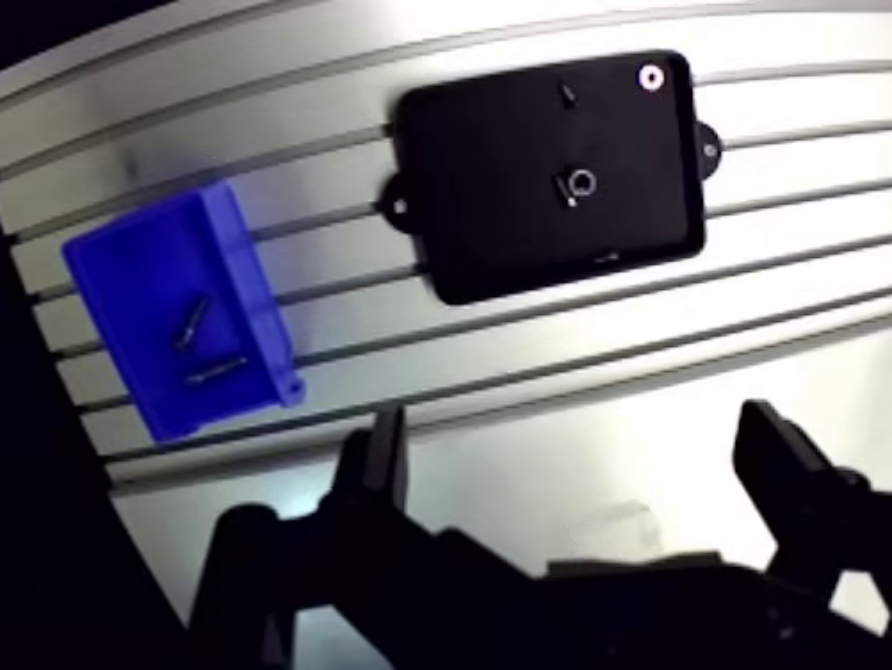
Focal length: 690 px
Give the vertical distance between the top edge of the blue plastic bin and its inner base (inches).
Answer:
2.9
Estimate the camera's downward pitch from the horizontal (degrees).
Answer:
67
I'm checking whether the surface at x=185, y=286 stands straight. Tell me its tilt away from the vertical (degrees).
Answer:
89
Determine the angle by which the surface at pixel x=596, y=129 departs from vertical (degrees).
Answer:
89
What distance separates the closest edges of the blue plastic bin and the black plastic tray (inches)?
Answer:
3.5
